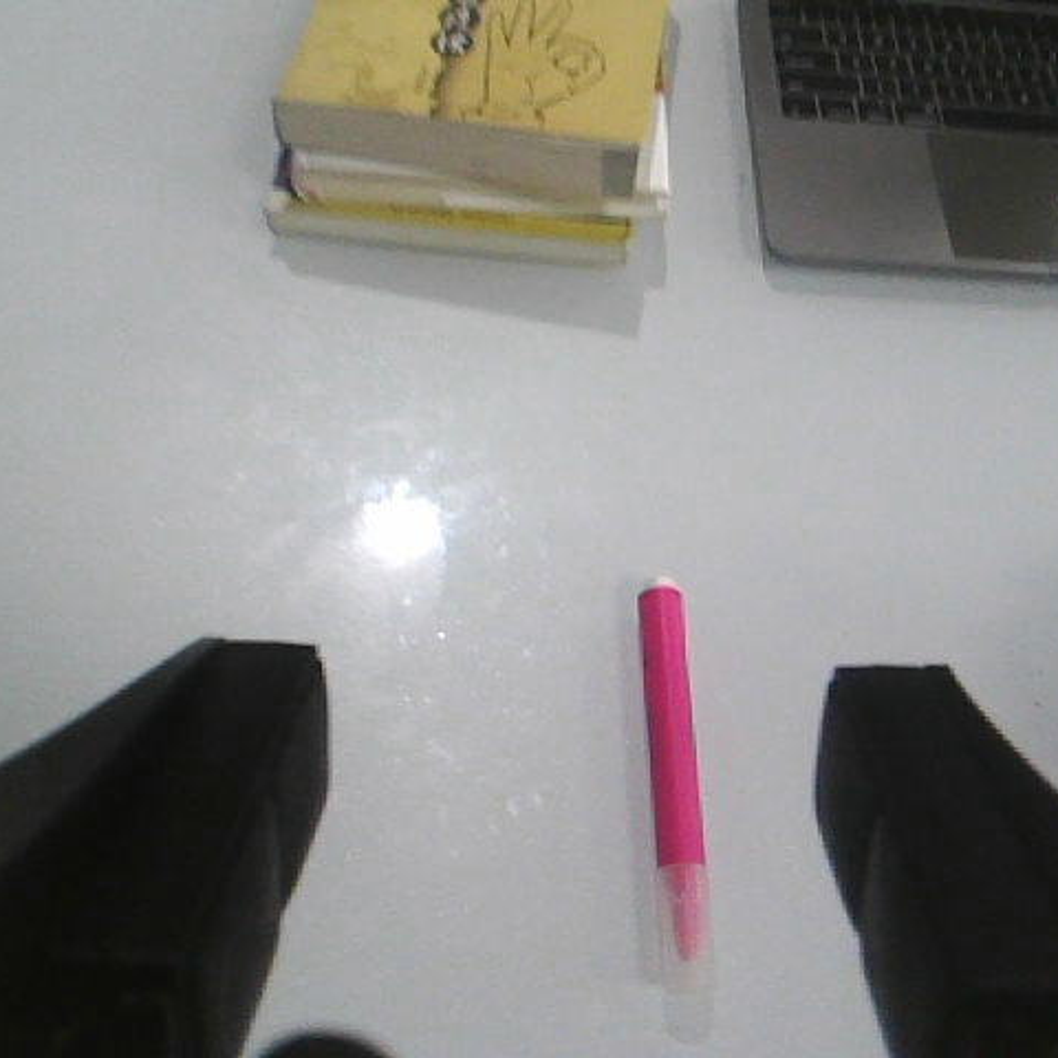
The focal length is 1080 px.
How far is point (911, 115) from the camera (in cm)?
52.8
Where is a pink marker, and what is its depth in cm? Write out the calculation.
Pixel: (686, 942)
Edge pixels: (661, 580), (689, 991)
Apparent size = sqrt((689 - 661)^2 + (991 - 580)^2) = 412 px
True size: about 12.9 cm
Distance = focal length * true size / apparent size = 1080 * 12.9 / 412 = 33.8 cm
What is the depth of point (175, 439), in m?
0.404
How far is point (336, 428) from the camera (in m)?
0.414
